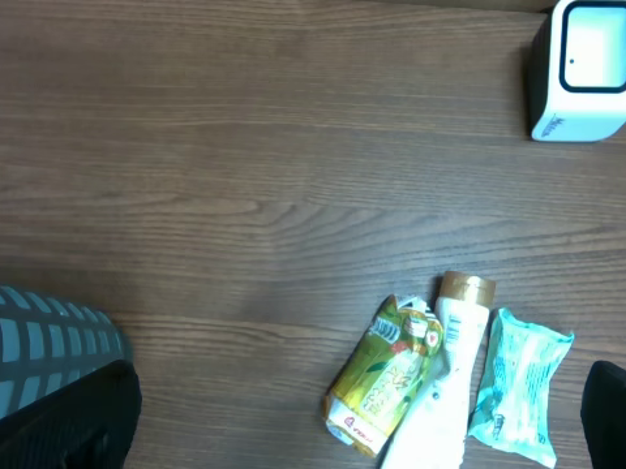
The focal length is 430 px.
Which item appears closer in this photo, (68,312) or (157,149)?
(68,312)

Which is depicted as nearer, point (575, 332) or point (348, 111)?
point (575, 332)

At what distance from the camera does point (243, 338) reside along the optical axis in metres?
0.419

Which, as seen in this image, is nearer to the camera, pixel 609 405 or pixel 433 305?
pixel 609 405

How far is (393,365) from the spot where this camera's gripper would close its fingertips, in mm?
284

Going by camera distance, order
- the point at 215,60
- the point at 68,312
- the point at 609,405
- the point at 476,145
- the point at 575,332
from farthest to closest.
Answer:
the point at 215,60
the point at 476,145
the point at 575,332
the point at 68,312
the point at 609,405

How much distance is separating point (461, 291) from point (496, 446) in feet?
0.466

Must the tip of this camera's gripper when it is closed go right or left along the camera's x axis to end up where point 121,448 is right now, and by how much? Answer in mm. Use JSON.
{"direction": "left", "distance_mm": 48}

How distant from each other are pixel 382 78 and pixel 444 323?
278 mm

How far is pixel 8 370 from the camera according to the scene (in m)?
0.258

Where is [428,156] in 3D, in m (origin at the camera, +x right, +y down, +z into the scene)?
(0.124, -0.083, 0.446)

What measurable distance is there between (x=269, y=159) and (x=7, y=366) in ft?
0.933

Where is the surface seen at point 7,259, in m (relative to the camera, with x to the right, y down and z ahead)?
(-0.307, 0.026, 0.455)

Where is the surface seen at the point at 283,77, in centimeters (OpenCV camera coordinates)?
(-3.2, -17.6, 47.8)

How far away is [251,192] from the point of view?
45.2cm

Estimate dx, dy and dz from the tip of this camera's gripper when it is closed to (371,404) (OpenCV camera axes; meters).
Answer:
(0.041, 0.110, 0.259)

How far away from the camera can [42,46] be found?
508mm

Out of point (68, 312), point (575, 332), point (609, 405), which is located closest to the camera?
point (609, 405)

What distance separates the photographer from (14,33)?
514 millimetres

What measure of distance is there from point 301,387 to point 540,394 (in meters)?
0.216

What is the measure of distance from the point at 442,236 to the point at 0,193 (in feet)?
1.517

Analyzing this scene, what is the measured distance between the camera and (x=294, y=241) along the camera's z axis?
436 mm

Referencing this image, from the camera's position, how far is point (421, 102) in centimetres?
46.0

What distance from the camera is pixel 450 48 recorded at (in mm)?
472

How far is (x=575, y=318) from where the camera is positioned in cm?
39.7

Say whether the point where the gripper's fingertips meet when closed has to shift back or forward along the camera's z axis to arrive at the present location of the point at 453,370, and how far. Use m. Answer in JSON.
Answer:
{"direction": "forward", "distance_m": 0.255}

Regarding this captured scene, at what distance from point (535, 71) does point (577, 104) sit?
7.0 centimetres
